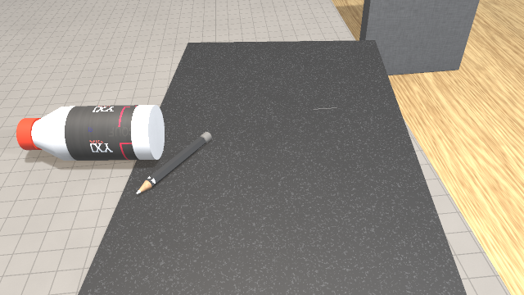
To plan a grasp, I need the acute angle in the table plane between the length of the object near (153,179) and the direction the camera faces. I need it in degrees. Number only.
36
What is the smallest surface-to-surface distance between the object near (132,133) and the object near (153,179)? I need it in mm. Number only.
10
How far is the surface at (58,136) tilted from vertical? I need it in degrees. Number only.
32
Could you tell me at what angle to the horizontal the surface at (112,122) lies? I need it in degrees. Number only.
31
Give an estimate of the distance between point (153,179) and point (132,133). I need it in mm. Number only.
44
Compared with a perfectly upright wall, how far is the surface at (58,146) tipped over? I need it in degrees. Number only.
11
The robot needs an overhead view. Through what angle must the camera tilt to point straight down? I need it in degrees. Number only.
50
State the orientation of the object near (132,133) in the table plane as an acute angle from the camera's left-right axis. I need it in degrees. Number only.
2
